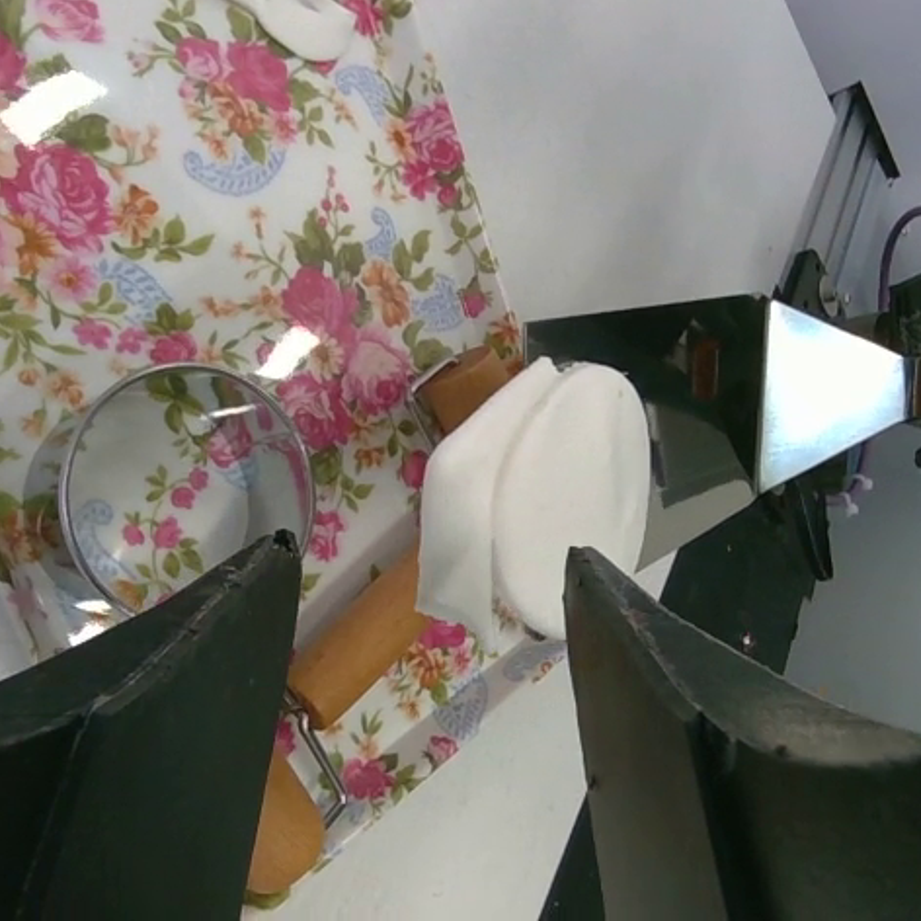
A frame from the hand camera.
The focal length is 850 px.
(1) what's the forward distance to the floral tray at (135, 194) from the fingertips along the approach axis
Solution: Roughly 5.5 in.
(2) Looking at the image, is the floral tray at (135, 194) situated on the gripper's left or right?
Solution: Left.
